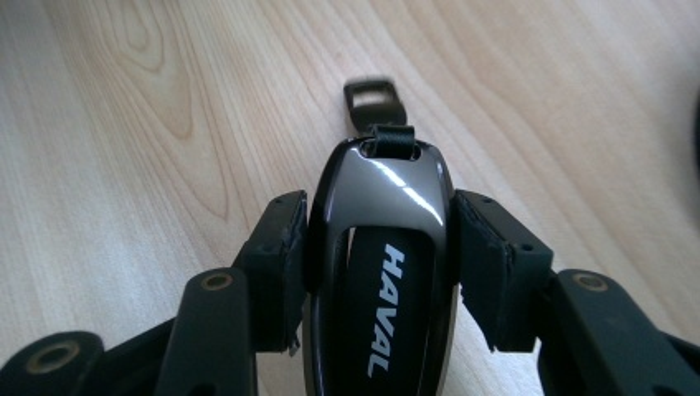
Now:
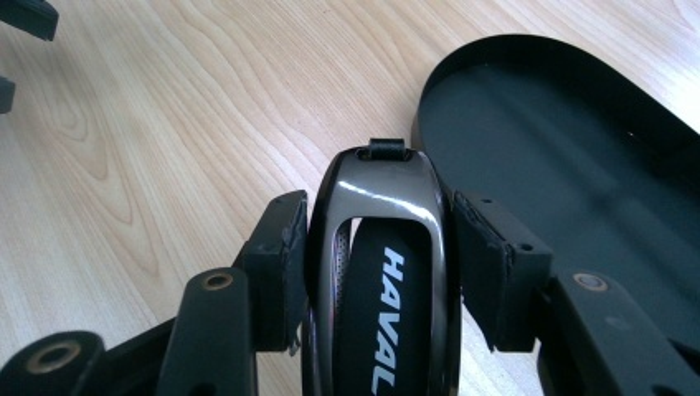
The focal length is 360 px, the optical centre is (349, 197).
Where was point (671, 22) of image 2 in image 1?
out of view
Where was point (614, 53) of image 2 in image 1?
out of view
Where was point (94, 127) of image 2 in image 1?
[174, 53]
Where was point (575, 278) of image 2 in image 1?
on the gripper
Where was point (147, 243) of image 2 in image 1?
hidden
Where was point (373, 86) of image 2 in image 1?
[627, 27]
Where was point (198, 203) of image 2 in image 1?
hidden
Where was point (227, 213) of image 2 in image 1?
hidden
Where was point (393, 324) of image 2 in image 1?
moved
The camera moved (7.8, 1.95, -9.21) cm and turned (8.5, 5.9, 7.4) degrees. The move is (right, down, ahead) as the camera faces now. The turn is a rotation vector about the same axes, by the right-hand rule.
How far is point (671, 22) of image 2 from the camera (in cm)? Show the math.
Match in image 1: out of view, so can't triangulate
Depth by eye ≈ 30.6 cm
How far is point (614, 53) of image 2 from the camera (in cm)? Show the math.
Match in image 1: out of view, so can't triangulate
Depth by eye ≈ 29.1 cm
